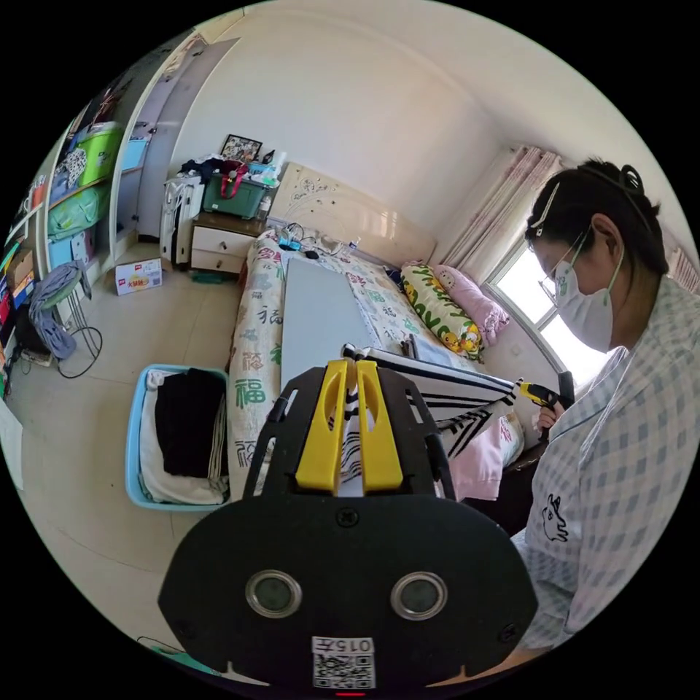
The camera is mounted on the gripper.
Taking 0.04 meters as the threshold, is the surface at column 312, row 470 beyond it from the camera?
yes
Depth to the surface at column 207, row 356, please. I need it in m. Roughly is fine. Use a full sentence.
The surface at column 207, row 356 is at a depth of 1.0 meters.
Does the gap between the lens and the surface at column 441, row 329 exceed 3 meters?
no
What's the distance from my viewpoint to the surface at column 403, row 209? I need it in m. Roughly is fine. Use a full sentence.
Seen from the camera, the surface at column 403, row 209 lies at a depth of 1.9 meters.
